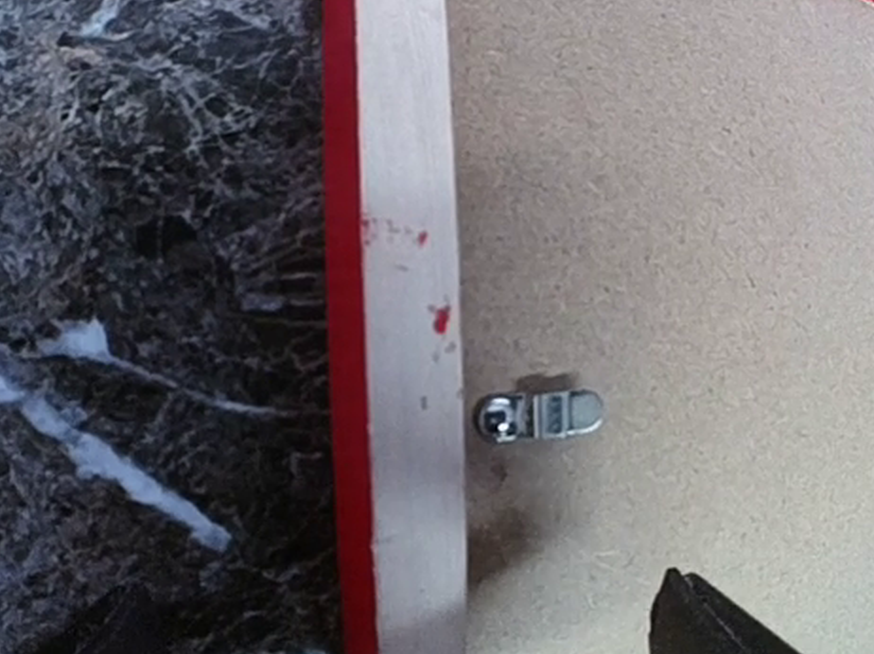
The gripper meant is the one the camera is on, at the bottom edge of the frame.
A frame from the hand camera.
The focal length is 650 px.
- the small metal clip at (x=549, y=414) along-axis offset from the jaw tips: 3.2 centimeters
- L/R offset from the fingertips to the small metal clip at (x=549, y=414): 2.6 centimeters right
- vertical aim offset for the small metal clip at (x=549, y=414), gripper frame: 1.9 centimeters up
